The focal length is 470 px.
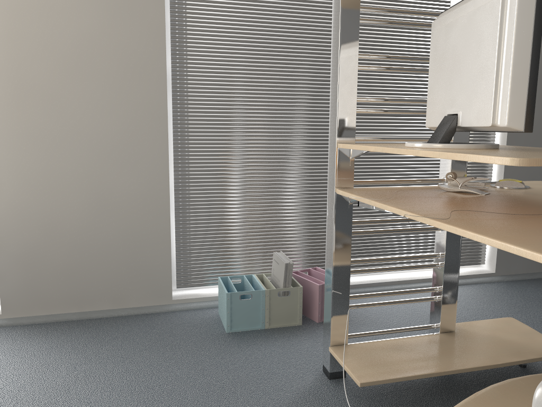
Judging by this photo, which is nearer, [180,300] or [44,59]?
[44,59]

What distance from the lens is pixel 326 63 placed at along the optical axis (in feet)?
8.34

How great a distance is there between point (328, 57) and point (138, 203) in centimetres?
126

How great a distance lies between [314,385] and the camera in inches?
68.6

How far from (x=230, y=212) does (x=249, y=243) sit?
0.21 m

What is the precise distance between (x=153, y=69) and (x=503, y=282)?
2.41 meters

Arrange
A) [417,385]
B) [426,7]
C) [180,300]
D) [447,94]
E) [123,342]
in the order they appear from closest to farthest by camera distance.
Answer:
[447,94] → [417,385] → [123,342] → [180,300] → [426,7]

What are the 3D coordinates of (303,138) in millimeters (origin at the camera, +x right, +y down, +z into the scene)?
(176, -358, 2574)

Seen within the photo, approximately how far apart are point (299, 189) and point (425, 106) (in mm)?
895

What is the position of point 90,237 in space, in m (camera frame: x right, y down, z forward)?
(-0.88, 0.16, 2.29)

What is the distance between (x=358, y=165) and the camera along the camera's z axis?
2.68m

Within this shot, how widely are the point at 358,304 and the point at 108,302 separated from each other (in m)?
1.29

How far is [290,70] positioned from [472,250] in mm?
1623

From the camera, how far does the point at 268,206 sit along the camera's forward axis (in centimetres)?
258

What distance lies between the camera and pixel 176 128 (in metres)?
2.39

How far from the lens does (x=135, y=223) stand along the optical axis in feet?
7.67

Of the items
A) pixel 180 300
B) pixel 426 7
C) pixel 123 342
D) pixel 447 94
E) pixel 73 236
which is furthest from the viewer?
pixel 426 7

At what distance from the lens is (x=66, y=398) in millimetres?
1643

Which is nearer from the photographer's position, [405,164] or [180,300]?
[180,300]

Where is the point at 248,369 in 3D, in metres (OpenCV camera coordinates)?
(-0.09, 0.65, 1.85)

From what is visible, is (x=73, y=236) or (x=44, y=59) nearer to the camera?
(x=44, y=59)

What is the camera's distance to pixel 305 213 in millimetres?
2646

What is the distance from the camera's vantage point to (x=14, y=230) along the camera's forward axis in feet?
7.21
